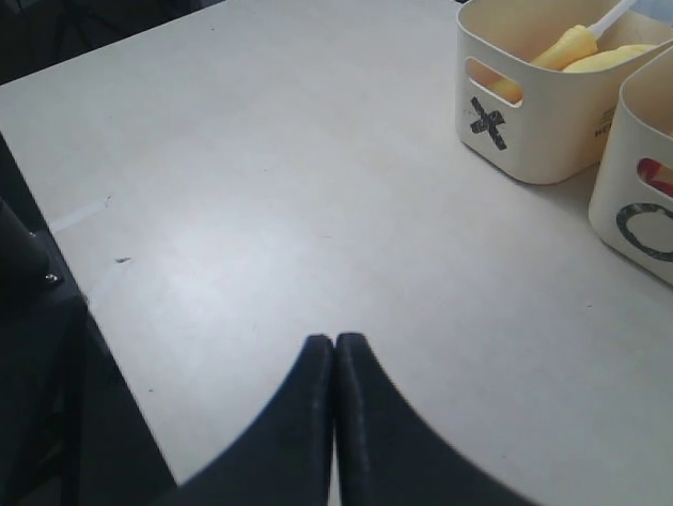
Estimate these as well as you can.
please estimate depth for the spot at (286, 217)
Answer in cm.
57.3 cm.
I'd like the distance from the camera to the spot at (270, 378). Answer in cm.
45.0 cm.
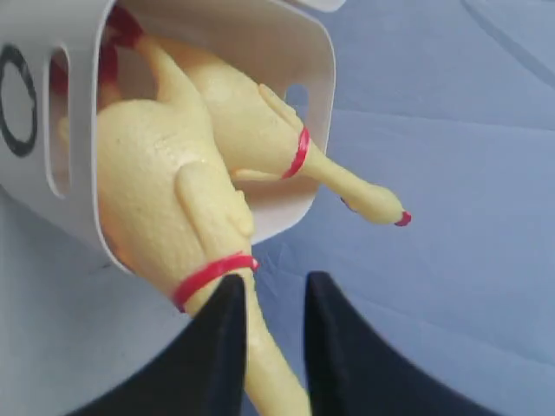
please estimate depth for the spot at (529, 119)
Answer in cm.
46.2 cm.
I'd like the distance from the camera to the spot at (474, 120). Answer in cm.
49.4 cm.
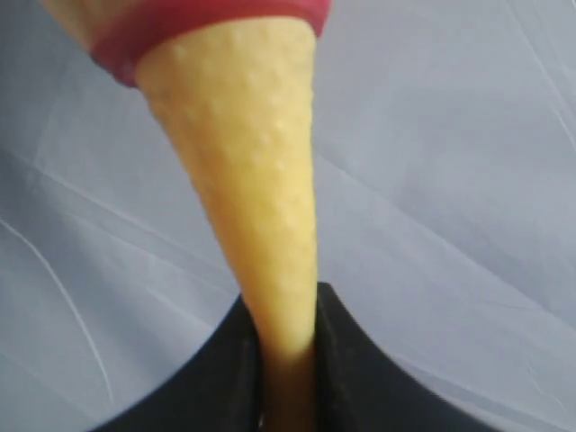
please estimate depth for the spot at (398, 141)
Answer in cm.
46.8 cm.
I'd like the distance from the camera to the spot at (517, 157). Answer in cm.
44.5 cm.
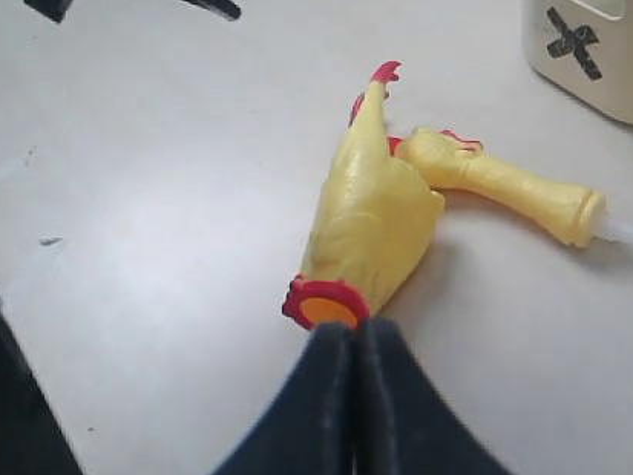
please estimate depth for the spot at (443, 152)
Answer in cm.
52.6 cm.
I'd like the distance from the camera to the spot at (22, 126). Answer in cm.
66.3 cm.
